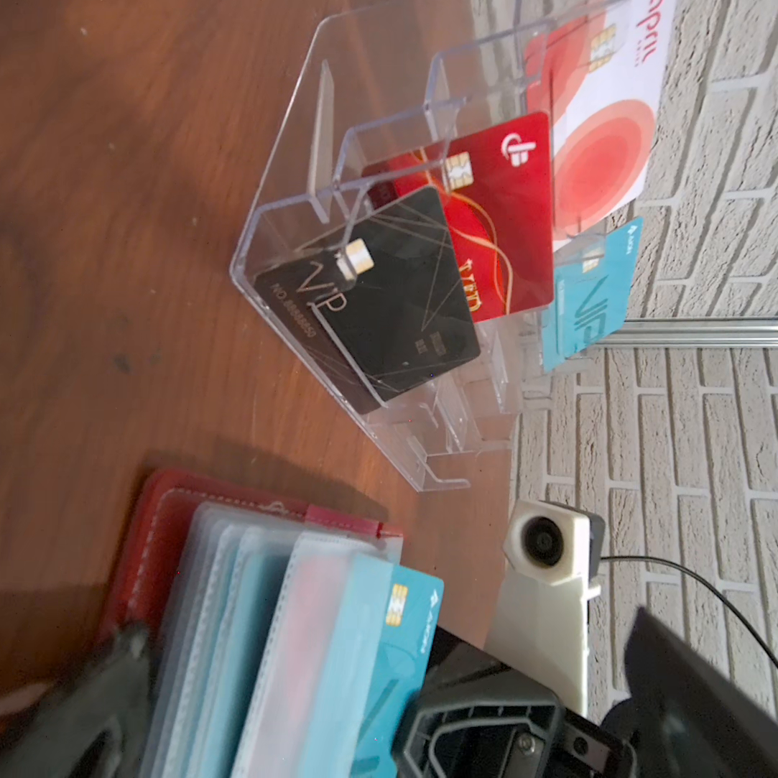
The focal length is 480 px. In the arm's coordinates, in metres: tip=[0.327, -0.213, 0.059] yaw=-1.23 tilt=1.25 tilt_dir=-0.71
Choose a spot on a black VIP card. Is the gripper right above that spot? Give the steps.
Black VIP card: pixel (391, 315)
Spot straight below the gripper: (269, 623)
Offset right in the image ≈ 0.059 m
Offset up in the image ≈ 0.067 m
Image right, in the arm's axes = (cos(yaw), sin(yaw)) = (cos(-1.23), sin(-1.23)) = (0.334, -0.942)
Image up, in the arm's axes = (-sin(yaw), cos(yaw)) = (0.942, 0.334)
Move = offset right × image right + offset up × image up = 0.059 × (0.334, -0.942) + 0.067 × (0.942, 0.334) = (0.083, -0.033) m
Target = tip + move = (0.327, -0.213) + (0.083, -0.033) = (0.410, -0.246) m
Distance to move = √(0.083² + (-0.033)²) = 0.089 m
Lined up (within 0.02 m)? 0.089 ≥ 0.02, so no
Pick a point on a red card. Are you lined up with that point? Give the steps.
Red card: pixel (491, 177)
Spot straight below the gripper: (269, 623)
Offset right in the image ≈ 0.057 m
Offset up in the image ≈ 0.105 m
Image right, in the arm's axes = (cos(yaw), sin(yaw)) = (cos(-1.23), sin(-1.23)) = (0.334, -0.942)
Image up, in the arm's axes = (-sin(yaw), cos(yaw)) = (0.942, 0.334)
Move = offset right × image right + offset up × image up = 0.057 × (0.334, -0.942) + 0.105 × (0.942, 0.334) = (0.118, -0.019) m
Target = tip + move = (0.327, -0.213) + (0.118, -0.019) = (0.445, -0.232) m
Distance to move = √(0.118² + (-0.019)²) = 0.120 m
Lined up (within 0.02 m)? 0.120 ≥ 0.02, so no
